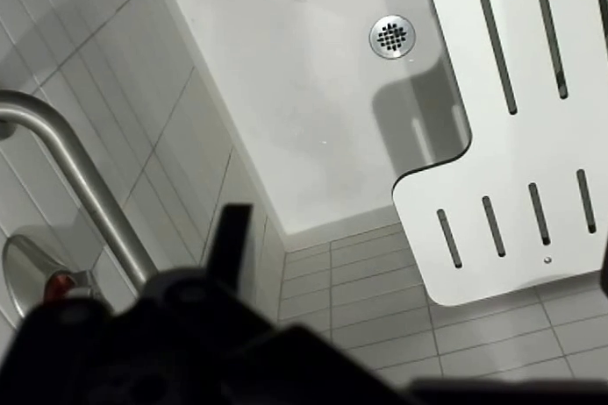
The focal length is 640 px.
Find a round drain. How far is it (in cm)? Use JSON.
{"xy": [392, 31], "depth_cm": 161.6}
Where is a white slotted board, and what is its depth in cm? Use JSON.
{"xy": [575, 132], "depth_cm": 119.6}
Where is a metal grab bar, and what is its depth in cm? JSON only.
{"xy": [2, 108], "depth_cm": 74.7}
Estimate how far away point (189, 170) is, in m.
1.336
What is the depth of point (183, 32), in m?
1.572
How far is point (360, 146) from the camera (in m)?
1.769
